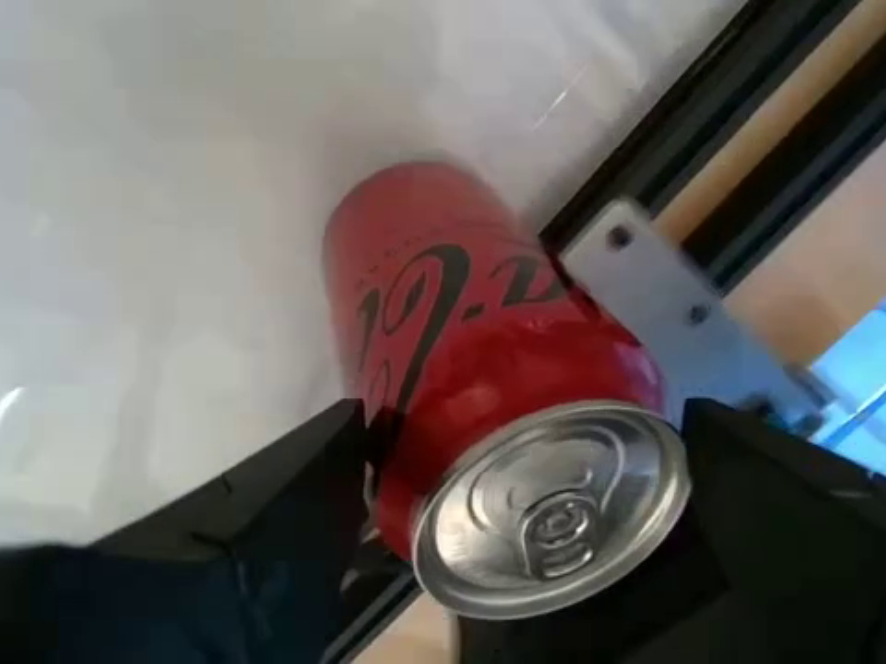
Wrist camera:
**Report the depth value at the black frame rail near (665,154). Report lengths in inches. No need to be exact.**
8 in.

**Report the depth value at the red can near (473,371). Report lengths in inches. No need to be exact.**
4 in.

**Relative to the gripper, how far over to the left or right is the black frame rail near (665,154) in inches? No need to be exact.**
Right by 2 in.

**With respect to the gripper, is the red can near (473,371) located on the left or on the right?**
Left.

